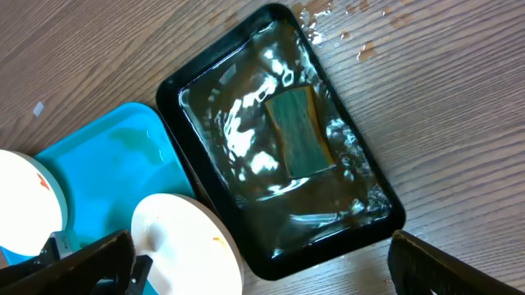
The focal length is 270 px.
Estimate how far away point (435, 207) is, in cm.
29.1
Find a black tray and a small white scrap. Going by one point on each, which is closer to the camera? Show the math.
Black tray: pixel (272, 269), depth: about 34.9 cm
Small white scrap: pixel (38, 107), depth: about 42.3 cm
Compare the depths: 34.9 < 42.3
Closer to the camera: black tray
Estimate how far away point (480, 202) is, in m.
0.279
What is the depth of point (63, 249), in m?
0.313
